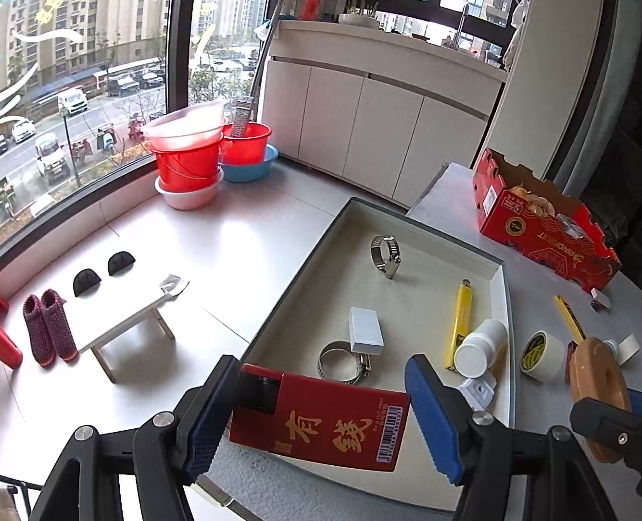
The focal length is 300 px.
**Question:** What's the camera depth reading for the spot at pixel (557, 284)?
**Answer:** 374 millimetres

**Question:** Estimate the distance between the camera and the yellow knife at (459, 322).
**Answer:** 261 millimetres

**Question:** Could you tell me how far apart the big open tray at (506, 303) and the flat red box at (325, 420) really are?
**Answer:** 259 millimetres

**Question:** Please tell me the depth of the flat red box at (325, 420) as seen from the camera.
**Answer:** 96 millimetres

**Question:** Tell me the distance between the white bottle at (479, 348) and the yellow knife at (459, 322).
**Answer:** 58 millimetres

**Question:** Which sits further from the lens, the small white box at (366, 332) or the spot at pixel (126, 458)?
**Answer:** The small white box at (366, 332)

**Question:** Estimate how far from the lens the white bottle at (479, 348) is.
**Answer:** 204 millimetres

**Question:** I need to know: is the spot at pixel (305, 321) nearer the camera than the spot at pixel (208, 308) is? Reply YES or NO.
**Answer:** YES

